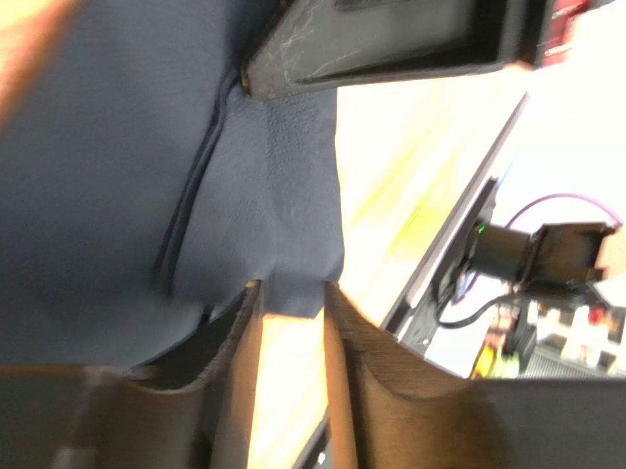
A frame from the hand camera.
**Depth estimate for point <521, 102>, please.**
roughly 58.7 cm

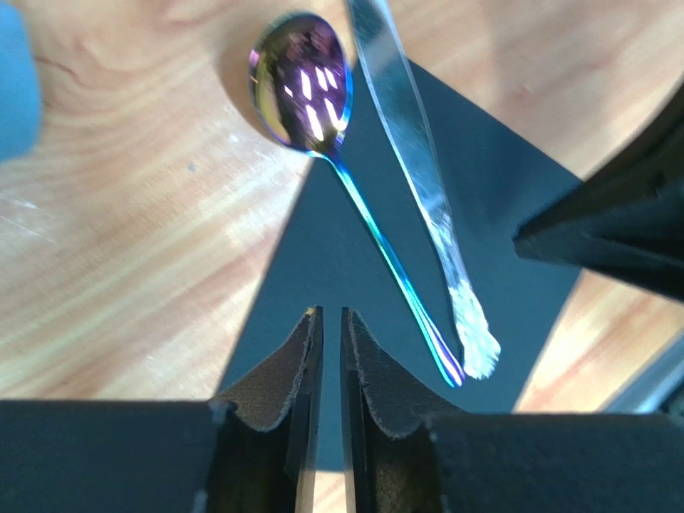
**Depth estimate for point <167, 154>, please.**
roughly 16.5 cm

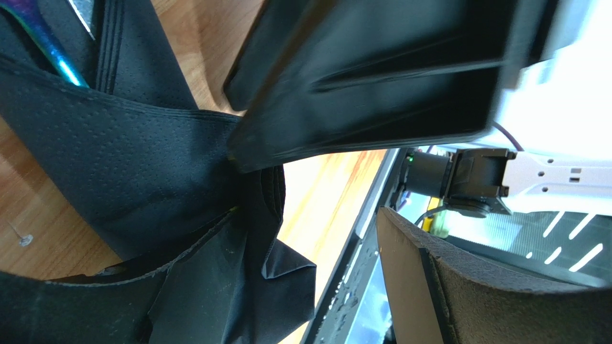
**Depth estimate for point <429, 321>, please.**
roughly 8.2 cm

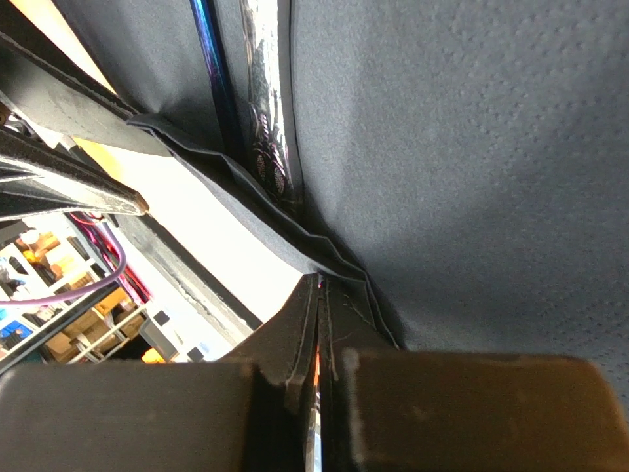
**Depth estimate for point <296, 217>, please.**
roughly 12.8 cm

